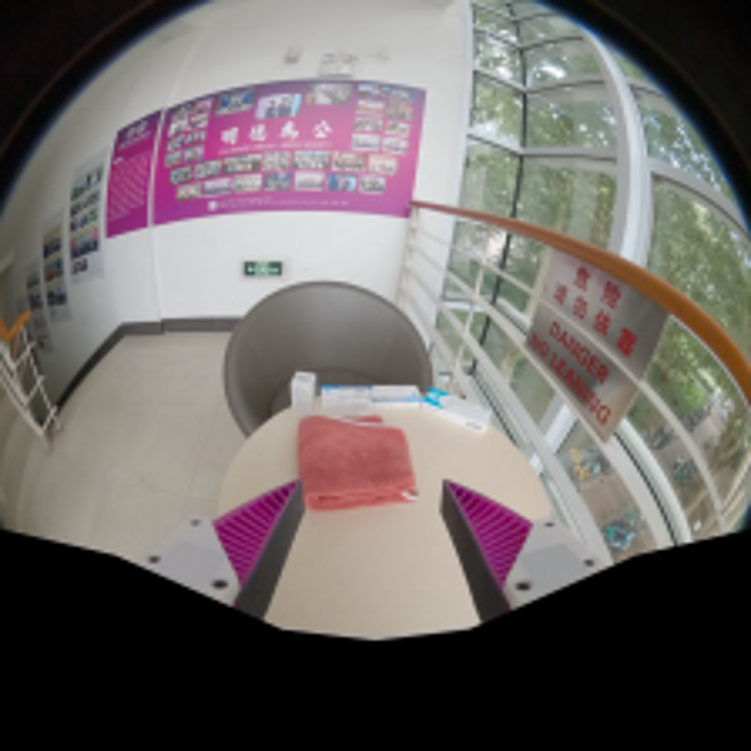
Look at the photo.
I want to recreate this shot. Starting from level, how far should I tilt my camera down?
35°
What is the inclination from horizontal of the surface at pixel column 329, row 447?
2°
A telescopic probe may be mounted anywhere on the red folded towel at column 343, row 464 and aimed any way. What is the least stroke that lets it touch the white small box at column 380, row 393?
85 mm
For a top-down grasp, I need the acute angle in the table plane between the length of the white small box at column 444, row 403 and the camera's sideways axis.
27°
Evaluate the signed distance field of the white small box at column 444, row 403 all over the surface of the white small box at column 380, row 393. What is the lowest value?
14 mm
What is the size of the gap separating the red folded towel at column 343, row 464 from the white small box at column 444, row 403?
137 mm
